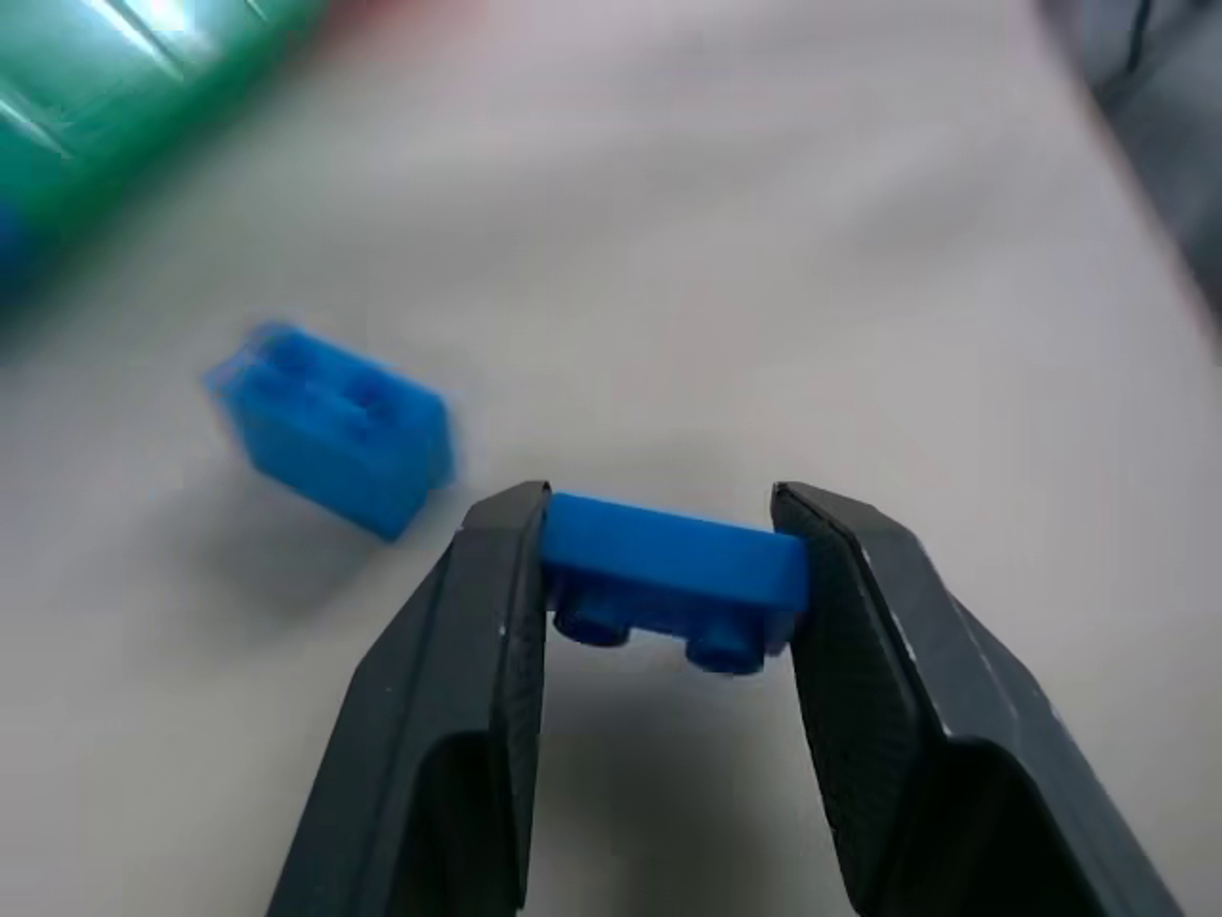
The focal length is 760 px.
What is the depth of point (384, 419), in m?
0.108
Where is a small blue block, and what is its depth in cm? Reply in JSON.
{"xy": [667, 554], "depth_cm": 8.7}
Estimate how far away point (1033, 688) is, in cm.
6.3
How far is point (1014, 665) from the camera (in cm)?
6.4
